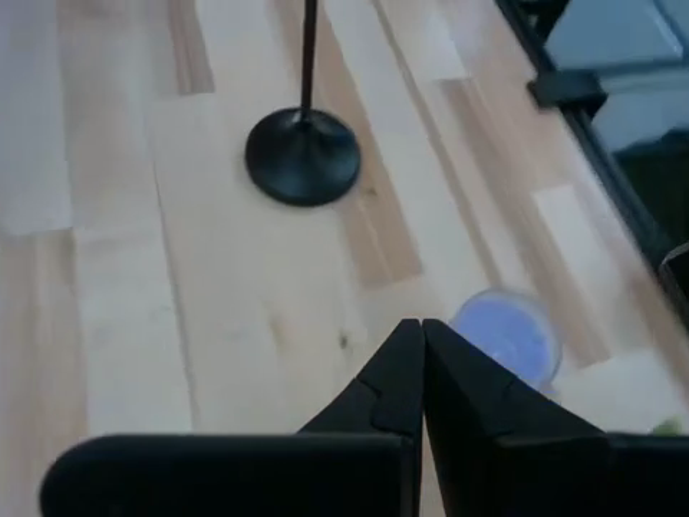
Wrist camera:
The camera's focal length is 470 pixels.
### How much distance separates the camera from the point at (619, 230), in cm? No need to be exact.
29 cm.

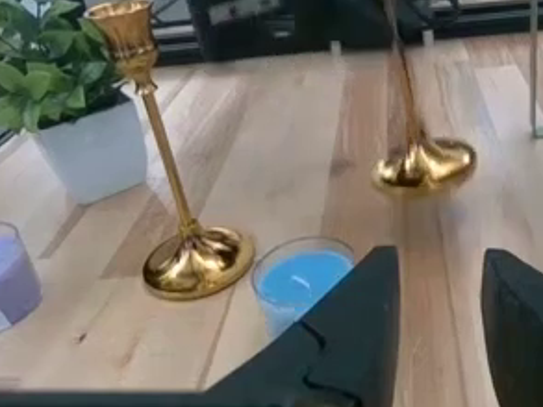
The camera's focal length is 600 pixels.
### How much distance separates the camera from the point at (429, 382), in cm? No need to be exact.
27 cm.

